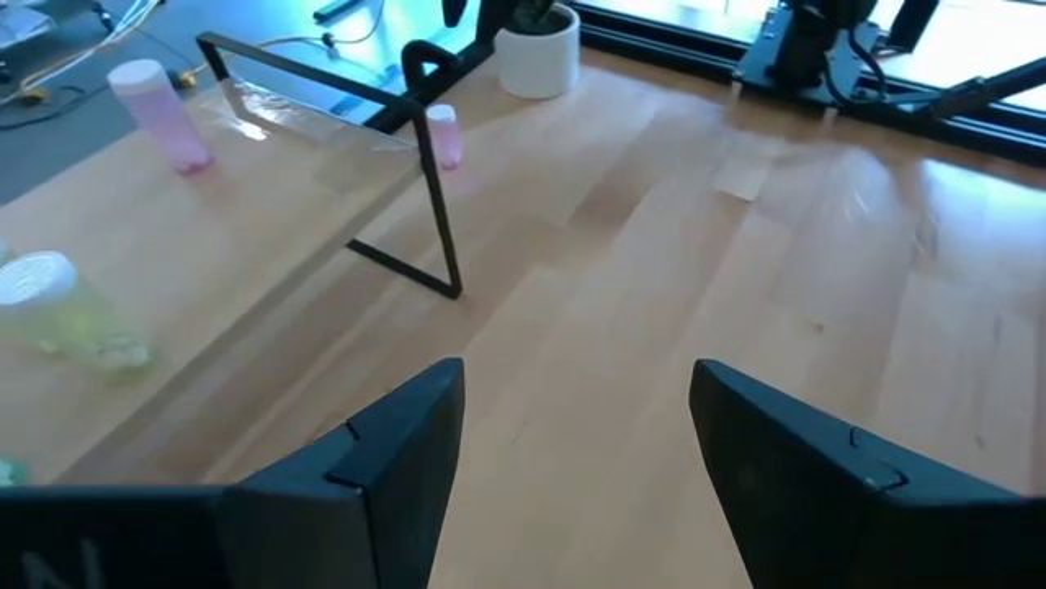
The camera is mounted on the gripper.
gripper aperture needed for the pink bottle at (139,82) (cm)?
2.6 cm
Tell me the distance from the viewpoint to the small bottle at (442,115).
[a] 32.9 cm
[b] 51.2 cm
[b]
